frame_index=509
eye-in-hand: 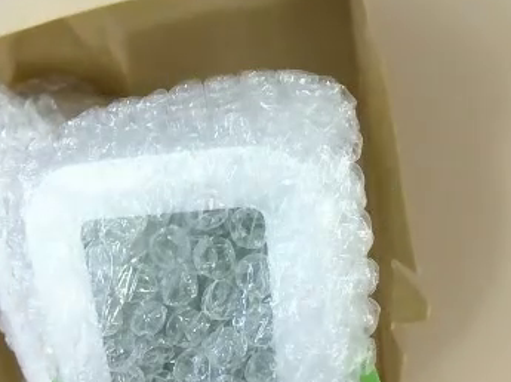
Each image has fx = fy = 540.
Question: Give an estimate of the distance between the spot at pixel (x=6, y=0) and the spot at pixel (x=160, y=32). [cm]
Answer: 9.2

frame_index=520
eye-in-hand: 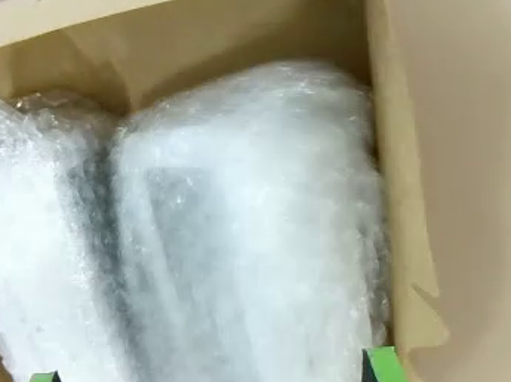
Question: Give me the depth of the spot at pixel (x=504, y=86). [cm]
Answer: 20.5

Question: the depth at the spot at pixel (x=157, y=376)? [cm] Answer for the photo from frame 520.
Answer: 20.3

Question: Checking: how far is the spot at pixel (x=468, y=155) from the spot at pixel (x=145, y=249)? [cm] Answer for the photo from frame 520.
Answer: 13.8

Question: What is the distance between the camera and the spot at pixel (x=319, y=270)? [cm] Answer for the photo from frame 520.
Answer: 15.9

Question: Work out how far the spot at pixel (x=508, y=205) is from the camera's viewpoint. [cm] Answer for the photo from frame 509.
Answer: 23.0

